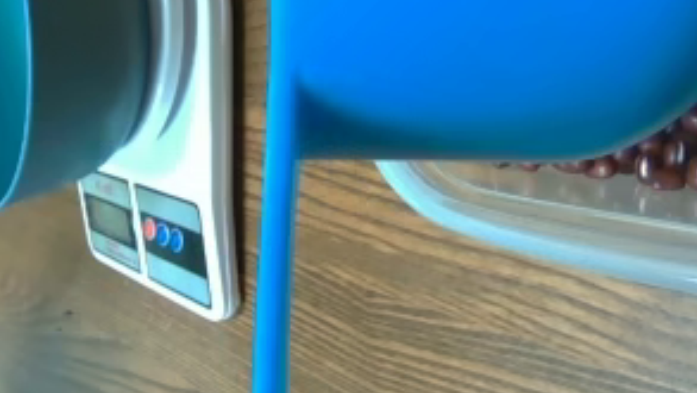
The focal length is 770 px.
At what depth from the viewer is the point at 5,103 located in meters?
0.415

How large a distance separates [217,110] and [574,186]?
197 millimetres

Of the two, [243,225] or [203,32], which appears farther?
[243,225]

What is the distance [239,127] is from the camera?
367mm

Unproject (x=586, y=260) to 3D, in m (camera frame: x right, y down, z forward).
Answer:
(0.048, 0.013, 0.160)

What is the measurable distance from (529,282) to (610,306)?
28 mm

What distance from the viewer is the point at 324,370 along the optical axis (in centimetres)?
34.2

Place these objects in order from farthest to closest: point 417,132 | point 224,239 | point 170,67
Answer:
point 224,239 → point 170,67 → point 417,132

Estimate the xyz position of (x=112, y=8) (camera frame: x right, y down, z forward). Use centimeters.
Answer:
(-9.9, -7.9, 31.6)

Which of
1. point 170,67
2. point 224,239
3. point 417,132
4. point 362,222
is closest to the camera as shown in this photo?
point 417,132

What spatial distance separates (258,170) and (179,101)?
49 mm

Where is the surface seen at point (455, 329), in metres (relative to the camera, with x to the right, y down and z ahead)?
(0.038, 0.048, 0.284)

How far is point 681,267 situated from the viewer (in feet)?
0.479

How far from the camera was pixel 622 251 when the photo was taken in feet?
0.504

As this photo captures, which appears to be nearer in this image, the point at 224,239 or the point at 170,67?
the point at 170,67

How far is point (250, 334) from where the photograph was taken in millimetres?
383

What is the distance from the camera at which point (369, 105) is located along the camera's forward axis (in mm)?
82

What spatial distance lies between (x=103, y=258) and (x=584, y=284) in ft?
1.034

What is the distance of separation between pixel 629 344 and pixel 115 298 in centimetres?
35.2

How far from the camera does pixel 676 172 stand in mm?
184

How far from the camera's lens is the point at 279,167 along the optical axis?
0.254 ft

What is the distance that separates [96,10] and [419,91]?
261 millimetres

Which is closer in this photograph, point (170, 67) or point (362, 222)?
point (362, 222)
